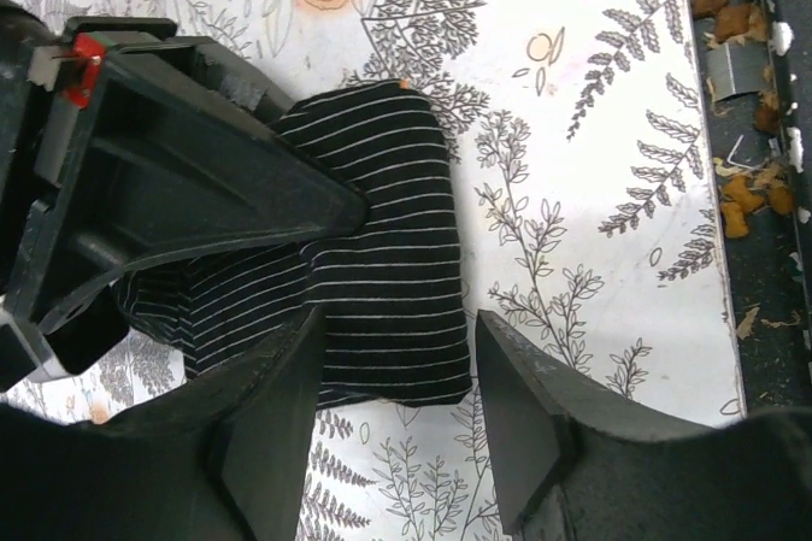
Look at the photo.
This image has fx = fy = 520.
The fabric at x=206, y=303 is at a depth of 21.8cm.
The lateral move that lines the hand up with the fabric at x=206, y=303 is 8.2cm left.
